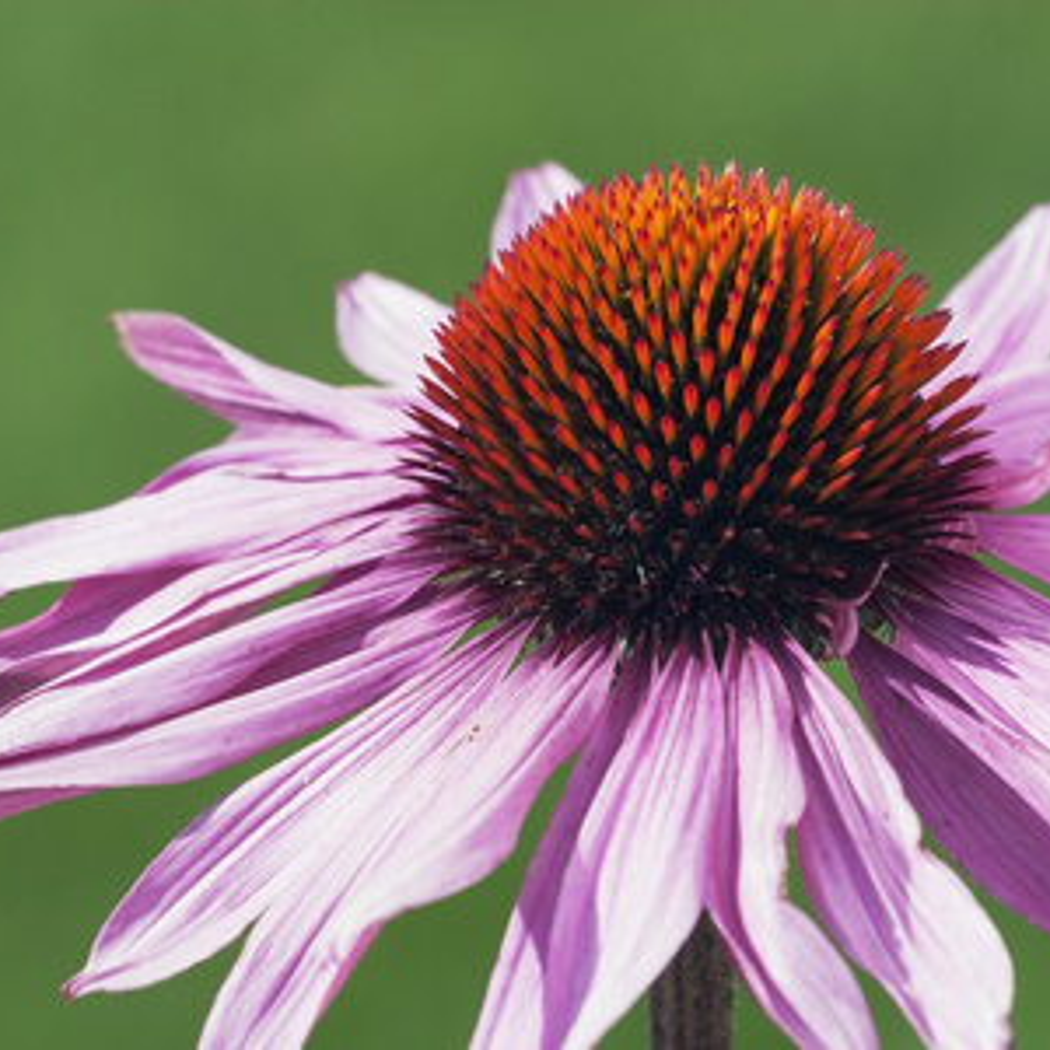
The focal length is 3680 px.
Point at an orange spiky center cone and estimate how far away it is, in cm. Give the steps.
Location: (691, 414)
Edges: (418, 449), (971, 379)
Size in the image = sqrt((971 - 418)^2 + (449 - 379)^2) = 557 px
Physical size ≈ 3.4 cm
Depth = focal length * physical size / size in the image = 3680 * 3.4 / 557 = 22.5 cm
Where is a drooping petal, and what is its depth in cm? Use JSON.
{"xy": [155, 698], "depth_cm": 21.2}
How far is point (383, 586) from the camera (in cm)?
22.7
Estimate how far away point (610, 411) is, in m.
0.23
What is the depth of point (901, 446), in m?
0.22
